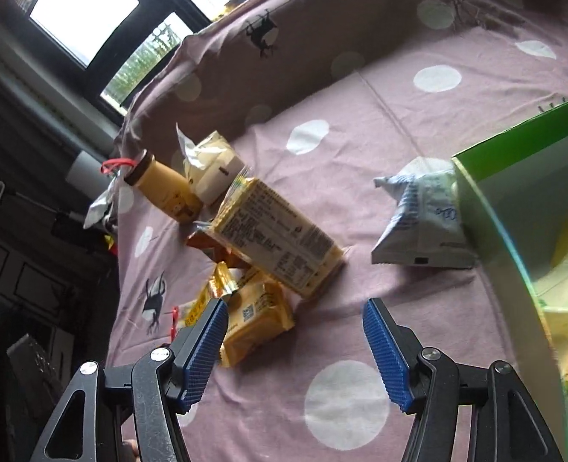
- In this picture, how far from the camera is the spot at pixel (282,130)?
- Estimated at 39.6 centimetres.
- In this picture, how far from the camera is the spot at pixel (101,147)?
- Estimated at 106.2 centimetres.
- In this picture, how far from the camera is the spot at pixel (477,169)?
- Estimated at 13.1 centimetres.
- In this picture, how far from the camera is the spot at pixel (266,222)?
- Estimated at 19.8 centimetres.
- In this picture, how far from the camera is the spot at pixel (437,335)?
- Estimated at 14.5 centimetres.
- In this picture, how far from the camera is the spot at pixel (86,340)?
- Estimated at 152.3 centimetres.
